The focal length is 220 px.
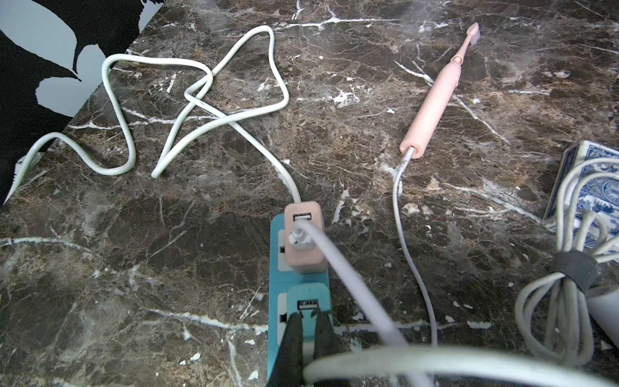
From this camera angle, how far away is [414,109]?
268mm

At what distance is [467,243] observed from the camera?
0.201 meters

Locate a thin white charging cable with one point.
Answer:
[397, 215]

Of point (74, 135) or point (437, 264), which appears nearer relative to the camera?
point (437, 264)

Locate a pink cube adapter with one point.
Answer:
(306,259)

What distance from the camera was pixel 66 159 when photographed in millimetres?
296

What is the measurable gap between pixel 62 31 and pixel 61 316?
1.337 ft

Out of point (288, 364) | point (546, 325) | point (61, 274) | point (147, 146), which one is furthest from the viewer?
point (147, 146)

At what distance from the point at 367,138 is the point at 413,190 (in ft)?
0.252

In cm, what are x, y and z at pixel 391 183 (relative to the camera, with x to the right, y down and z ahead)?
(9.1, -1.5, 23.3)

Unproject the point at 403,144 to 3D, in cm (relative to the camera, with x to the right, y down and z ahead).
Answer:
(10.4, -5.5, 23.4)

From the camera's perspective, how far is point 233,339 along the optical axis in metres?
0.191

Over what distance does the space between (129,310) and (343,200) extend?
0.234 metres

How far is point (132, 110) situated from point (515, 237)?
19.38 inches

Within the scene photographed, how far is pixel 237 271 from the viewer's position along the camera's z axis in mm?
213

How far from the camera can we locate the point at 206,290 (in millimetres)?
210

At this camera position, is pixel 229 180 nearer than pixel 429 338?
No

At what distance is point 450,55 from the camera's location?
29.7 cm

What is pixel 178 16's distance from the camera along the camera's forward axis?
0.411m
